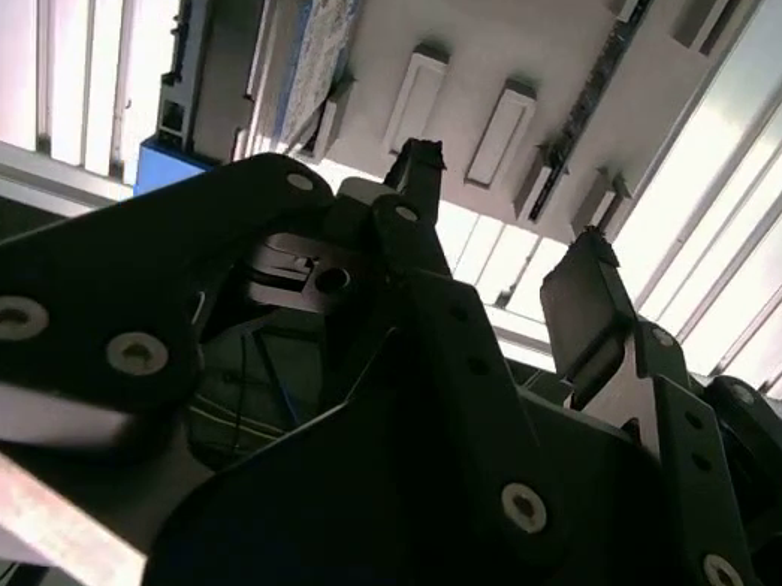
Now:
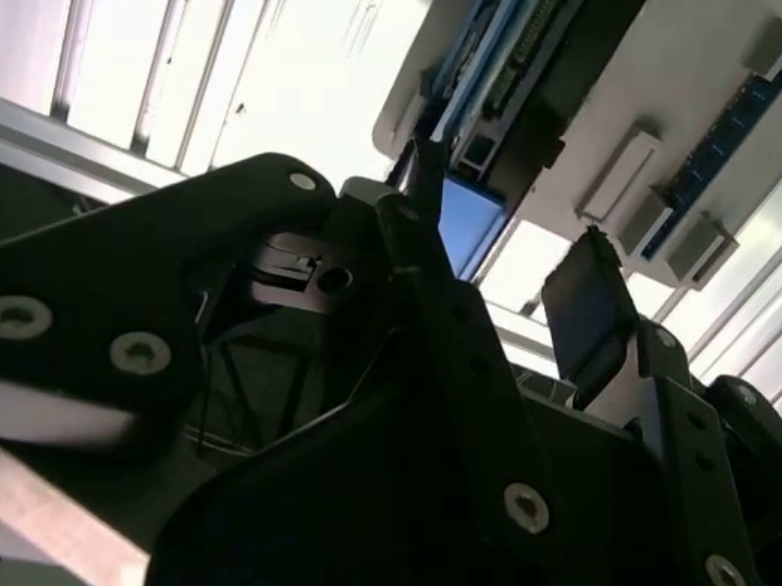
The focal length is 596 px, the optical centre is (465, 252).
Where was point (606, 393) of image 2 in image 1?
on the gripper
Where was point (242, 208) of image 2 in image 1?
on the gripper
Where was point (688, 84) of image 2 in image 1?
[553, 34]
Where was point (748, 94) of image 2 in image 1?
[615, 38]
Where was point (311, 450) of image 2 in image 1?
on the gripper
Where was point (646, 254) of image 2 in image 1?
[533, 216]
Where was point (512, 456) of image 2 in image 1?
on the gripper
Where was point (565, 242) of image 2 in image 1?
[466, 211]
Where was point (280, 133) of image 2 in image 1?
hidden
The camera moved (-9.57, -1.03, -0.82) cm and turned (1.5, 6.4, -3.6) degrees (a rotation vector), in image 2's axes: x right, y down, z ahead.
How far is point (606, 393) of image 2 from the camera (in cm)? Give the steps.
Same point in image 1: it moves with the camera, so can't triangulate
Depth: about 11.4 cm
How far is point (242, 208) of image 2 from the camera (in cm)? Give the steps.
Same point in image 1: it moves with the camera, so can't triangulate
Depth: about 9.0 cm
